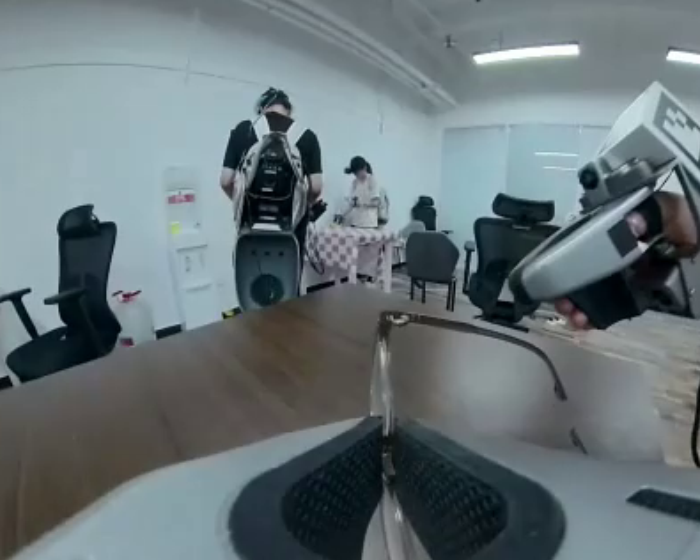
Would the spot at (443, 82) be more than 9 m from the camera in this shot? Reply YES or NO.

NO

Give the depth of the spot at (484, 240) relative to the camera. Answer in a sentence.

That's 1.4 m.

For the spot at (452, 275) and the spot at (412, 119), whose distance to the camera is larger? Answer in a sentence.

The spot at (412, 119) is further.

